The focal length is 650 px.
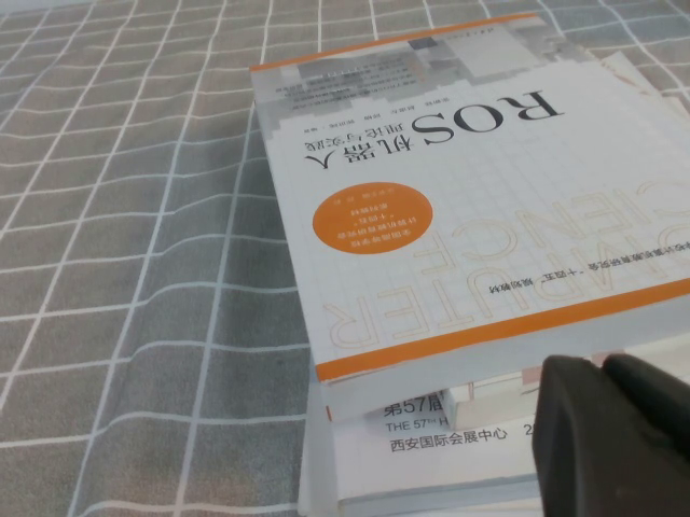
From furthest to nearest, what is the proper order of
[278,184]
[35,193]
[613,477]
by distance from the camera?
[35,193] > [278,184] > [613,477]

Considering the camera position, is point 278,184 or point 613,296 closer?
point 613,296

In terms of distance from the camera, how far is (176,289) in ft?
1.111

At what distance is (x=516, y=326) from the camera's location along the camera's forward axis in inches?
9.00

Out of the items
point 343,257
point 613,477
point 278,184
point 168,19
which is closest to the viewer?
point 613,477

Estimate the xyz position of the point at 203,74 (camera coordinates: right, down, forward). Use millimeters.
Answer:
(-112, -160, 543)

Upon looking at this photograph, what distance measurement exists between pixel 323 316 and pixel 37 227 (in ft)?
0.810

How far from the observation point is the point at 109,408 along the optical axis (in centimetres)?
29.5

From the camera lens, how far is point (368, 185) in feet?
0.986

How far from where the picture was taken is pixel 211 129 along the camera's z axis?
1.536 feet

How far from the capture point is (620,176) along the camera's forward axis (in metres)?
0.279

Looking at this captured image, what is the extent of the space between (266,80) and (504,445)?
0.856 ft

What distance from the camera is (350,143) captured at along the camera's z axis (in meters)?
0.330

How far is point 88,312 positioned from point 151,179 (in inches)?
4.71

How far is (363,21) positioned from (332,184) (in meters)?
0.339

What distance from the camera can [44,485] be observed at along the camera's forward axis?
0.270 metres

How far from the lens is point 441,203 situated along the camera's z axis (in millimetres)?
283

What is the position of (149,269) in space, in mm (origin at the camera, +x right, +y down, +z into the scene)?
(-104, 1, 361)

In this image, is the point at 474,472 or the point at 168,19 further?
the point at 168,19

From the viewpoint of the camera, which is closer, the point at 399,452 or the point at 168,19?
the point at 399,452

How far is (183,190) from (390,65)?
0.149 meters

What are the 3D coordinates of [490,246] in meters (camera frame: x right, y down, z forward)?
(0.060, -0.008, 0.258)

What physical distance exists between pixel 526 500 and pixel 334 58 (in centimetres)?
28.3
